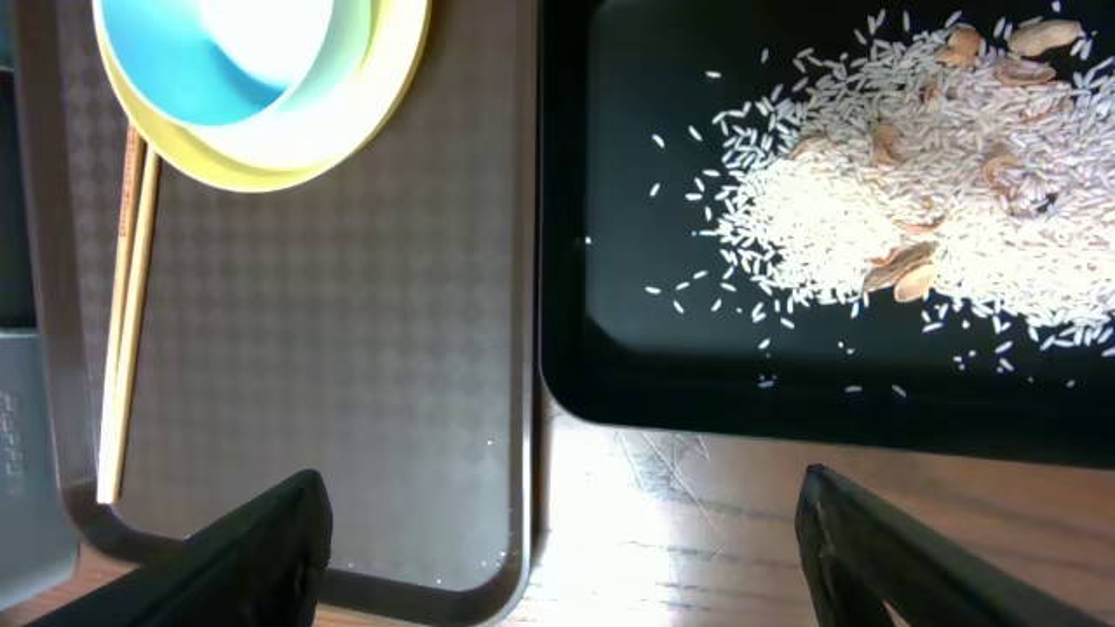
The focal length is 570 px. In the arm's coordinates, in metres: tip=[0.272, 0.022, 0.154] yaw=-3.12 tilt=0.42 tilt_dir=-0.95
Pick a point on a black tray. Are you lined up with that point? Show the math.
Black tray: at (648, 366)
Spot straight below the gripper: (643, 358)
Gap right in the image: about 0.003 m
Gap up in the image: about -0.004 m
Image right, in the arm's axes = (cos(yaw), sin(yaw)) = (cos(-3.12), sin(-3.12)) = (-1.000, -0.022)
Image up, in the arm's axes = (-sin(yaw), cos(yaw)) = (0.022, -1.000)
Move = gap right * image right + gap up * image up = 0.003 * (-1.000, -0.022) + (-0.004) * (0.022, -1.000) = (-0.003, 0.004) m
New position = tip + move = (0.272, 0.022) + (-0.003, 0.004) = (0.269, 0.026) m
Distance to move = sqrt((-0.003)^2 + 0.004^2) = 0.005 m
Lined up (within 0.02 m)? 0.005 < 0.02, so yes
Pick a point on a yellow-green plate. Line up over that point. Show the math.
Yellow-green plate: at (265, 176)
Spot straight below the gripper: (643, 358)
Gap right in the image: about -0.187 m
Gap up in the image: about 0.084 m
Image right, in the arm's axes = (cos(yaw), sin(yaw)) = (cos(-3.12), sin(-3.12)) = (-1.000, -0.022)
Image up, in the arm's axes = (-sin(yaw), cos(yaw)) = (0.022, -1.000)
Move = gap right * image right + gap up * image up = -0.187 * (-1.000, -0.022) + 0.084 * (0.022, -1.000) = (0.189, -0.080) m
New position = tip + move = (0.272, 0.022) + (0.189, -0.080) = (0.461, -0.058) m
Distance to move = sqrt(0.189^2 + (-0.080)^2) = 0.205 m
Lined up already (within 0.02 m)? 0.205 >= 0.02, so no
